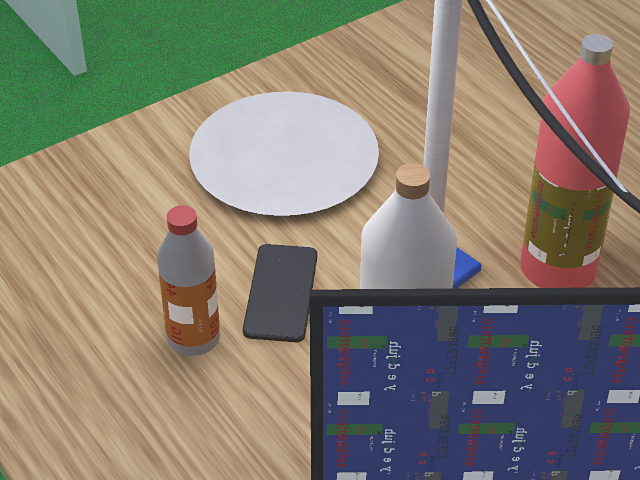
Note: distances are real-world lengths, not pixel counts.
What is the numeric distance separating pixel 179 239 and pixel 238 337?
16.8cm

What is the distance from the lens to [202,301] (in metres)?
1.406

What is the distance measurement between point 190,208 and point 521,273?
409 mm

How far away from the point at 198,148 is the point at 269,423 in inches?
16.73

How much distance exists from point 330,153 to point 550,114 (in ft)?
1.510

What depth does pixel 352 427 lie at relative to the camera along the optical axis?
3.284 ft

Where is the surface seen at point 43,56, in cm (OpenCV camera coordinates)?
(-64.6, -42.8, 318.3)

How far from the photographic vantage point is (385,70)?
181.5 centimetres

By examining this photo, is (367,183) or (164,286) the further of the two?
(367,183)

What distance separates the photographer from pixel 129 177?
166.4cm

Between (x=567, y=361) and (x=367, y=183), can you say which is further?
(x=367, y=183)

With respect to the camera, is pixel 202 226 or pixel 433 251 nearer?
pixel 433 251

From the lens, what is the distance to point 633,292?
2.972 feet

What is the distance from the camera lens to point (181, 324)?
1.425 m

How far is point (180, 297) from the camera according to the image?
1.396m

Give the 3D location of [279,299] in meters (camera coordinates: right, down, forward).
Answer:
(-0.045, 0.066, 1.507)

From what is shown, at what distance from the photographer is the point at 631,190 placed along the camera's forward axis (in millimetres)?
1646

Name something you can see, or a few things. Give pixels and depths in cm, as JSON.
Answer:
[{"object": "phone", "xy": [280, 293], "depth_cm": 151.3}]
